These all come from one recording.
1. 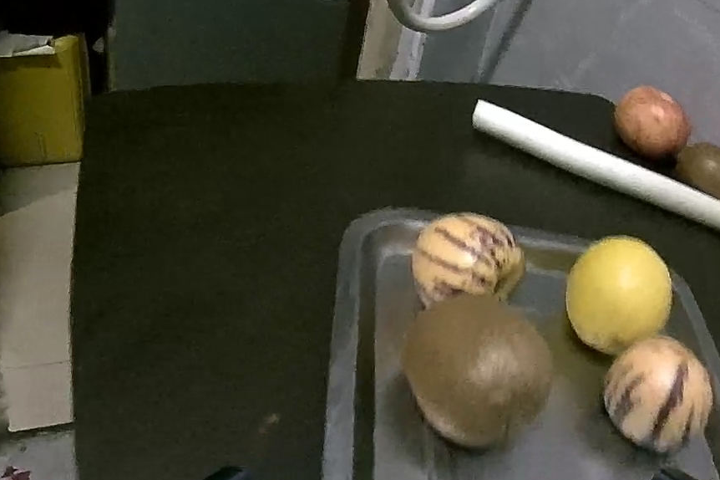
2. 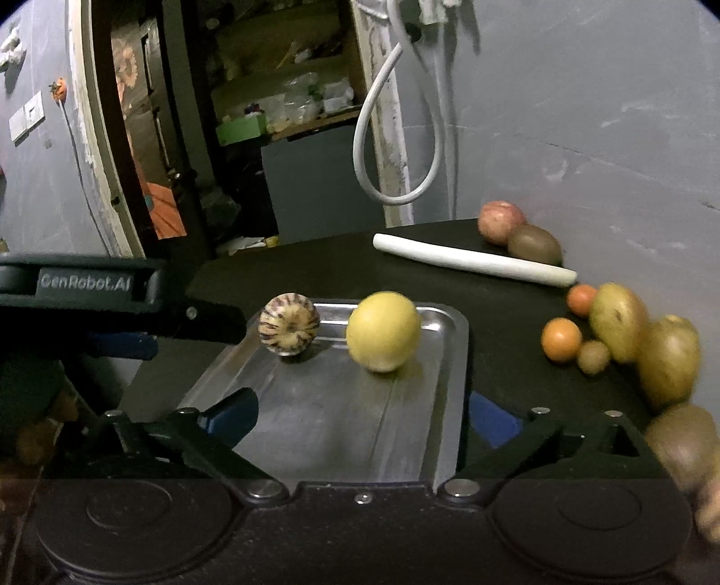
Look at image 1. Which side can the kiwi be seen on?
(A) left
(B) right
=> B
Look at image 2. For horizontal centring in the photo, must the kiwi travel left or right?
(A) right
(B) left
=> B
